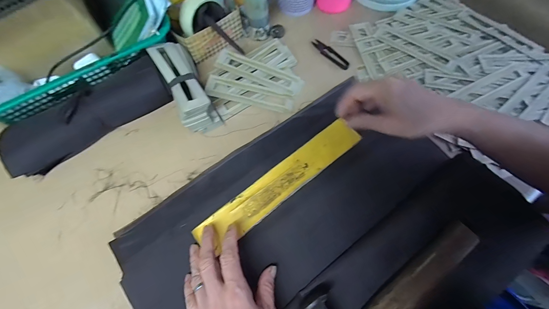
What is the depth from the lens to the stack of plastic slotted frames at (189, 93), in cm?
41.3
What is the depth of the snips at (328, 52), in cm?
47.7
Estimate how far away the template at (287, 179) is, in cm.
34.2
